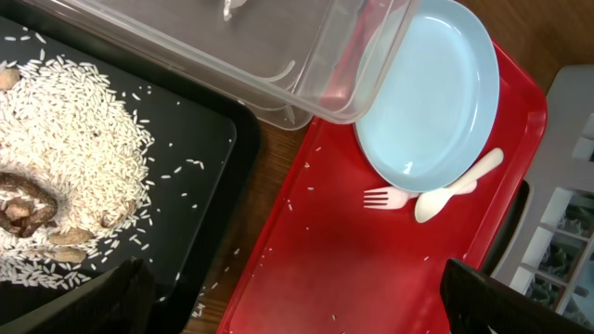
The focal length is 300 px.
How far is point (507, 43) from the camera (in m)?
0.351
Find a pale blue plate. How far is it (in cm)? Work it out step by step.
Location: (436, 102)
Edges: (393, 184), (479, 21)
Size in pixels = √((479 - 393)² + (184 - 21)²) = 184 px
Actual size ≈ 18.5 cm
Distance from the camera = focal length · actual size / size in pixels = 300 · 18.5 / 184 = 30.2 cm
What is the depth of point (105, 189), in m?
0.219
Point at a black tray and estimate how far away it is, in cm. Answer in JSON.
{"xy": [205, 159], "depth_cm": 24.4}
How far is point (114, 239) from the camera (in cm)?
22.8
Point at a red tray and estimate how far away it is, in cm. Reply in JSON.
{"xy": [372, 269], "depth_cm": 33.2}
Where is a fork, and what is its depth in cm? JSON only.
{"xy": [382, 197], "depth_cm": 31.1}
